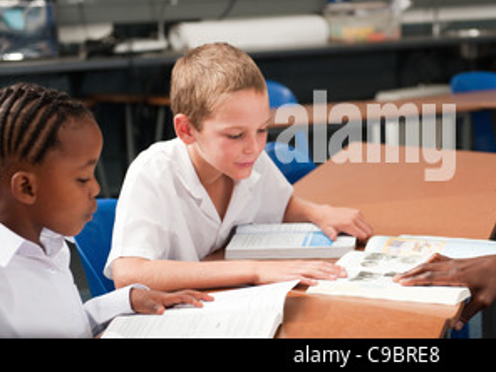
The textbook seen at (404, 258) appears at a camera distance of 7.3 feet.
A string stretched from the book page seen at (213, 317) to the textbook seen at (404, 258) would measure 1.4 feet.
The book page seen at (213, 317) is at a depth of 6.3 feet.
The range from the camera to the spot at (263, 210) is 8.5 feet.
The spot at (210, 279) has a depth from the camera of 7.1 feet.
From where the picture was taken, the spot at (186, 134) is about 7.7 feet away.
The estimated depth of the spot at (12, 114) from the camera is 6.0 feet.
